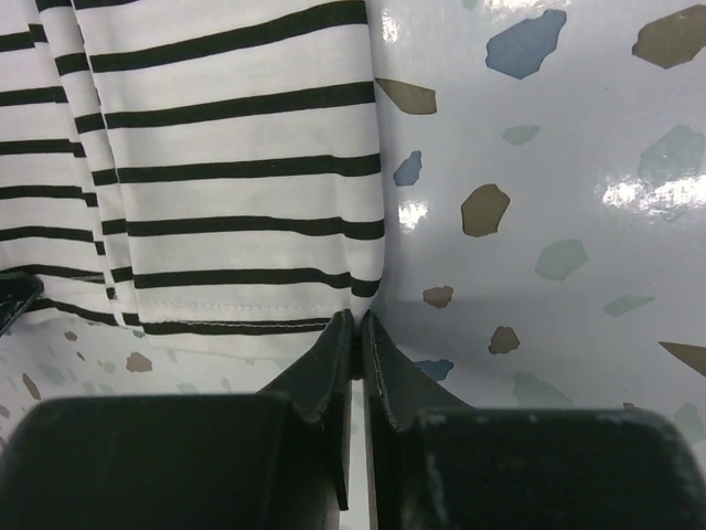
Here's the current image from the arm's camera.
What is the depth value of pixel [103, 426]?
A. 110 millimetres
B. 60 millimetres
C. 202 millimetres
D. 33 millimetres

D

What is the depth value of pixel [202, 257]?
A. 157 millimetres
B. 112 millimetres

A

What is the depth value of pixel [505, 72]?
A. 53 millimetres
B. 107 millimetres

B

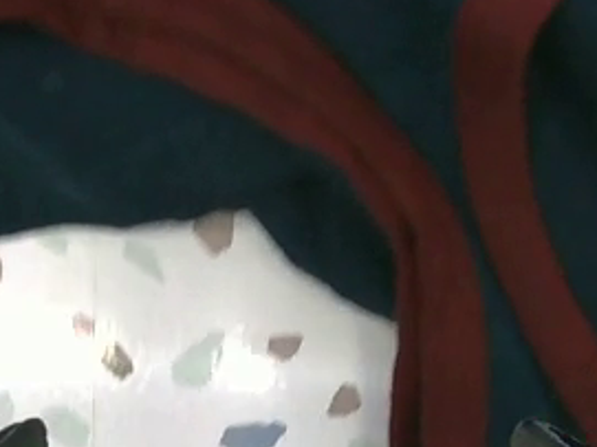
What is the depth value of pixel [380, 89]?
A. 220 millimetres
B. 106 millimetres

A

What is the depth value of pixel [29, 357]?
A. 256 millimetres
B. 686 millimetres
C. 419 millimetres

A

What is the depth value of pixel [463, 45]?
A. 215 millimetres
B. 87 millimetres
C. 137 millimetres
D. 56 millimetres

A

